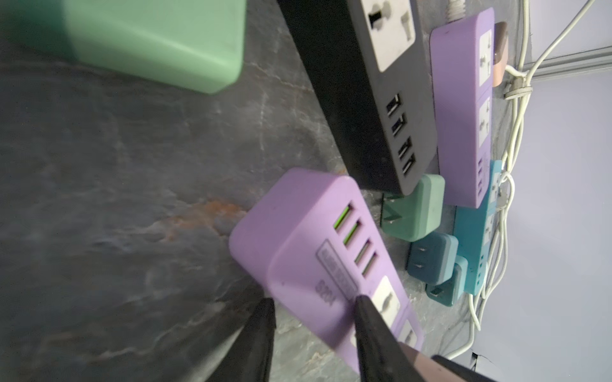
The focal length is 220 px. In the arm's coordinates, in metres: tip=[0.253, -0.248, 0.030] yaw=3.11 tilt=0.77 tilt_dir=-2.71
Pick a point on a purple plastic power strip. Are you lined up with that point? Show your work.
Purple plastic power strip: pixel (317, 264)
Spot straight below the gripper: (308, 311)
Offset right in the picture ≈ -0.006 m (as if seen from straight overhead; perspective puts the point's pixel right of the landing spot)
Offset up in the picture ≈ 0.028 m
Picture right, in the arm's axes = (cos(yaw), sin(yaw)) = (cos(3.11), sin(3.11)) = (-1.000, 0.032)
Picture up, in the arm's axes = (-sin(yaw), cos(yaw)) = (-0.032, -1.000)
Move = offset right × picture right + offset up × picture up = -0.006 × (-1.000, 0.032) + 0.028 × (-0.032, -1.000) = (0.005, -0.028) m
Target = tip + move = (0.253, -0.248) + (0.005, -0.028) = (0.258, -0.276) m
Distance to move = √(0.005² + (-0.028)²) = 0.028 m
Lined up (within 0.02 m)? 0.028 ≥ 0.02, so no
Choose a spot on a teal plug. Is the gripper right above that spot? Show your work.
Teal plug: pixel (447, 292)
Spot straight below the gripper: (308, 311)
Offset right in the picture ≈ 0.183 m
Offset up in the picture ≈ -0.067 m (as if seen from straight overhead; perspective puts the point's pixel above the landing spot)
Picture right, in the arm's axes = (cos(yaw), sin(yaw)) = (cos(3.11), sin(3.11)) = (-1.000, 0.032)
Picture up, in the arm's axes = (-sin(yaw), cos(yaw)) = (-0.032, -1.000)
Move = offset right × picture right + offset up × picture up = 0.183 × (-1.000, 0.032) + (-0.067) × (-0.032, -1.000) = (-0.181, 0.073) m
Target = tip + move = (0.253, -0.248) + (-0.181, 0.073) = (0.072, -0.175) m
Distance to move = √((-0.181)² + 0.073²) = 0.195 m
Lined up (within 0.02 m)? 0.195 ≥ 0.02, so no
